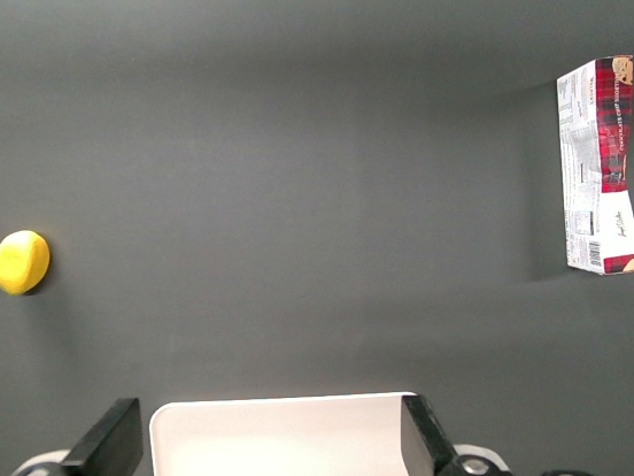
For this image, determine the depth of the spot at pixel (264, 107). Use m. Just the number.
0.570
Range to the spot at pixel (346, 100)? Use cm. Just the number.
57.1
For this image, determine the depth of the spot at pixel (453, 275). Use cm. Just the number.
58.6
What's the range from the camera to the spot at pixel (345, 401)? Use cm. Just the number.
59.1
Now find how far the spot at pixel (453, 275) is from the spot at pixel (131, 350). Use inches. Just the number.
17.3
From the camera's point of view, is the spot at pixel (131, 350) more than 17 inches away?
yep
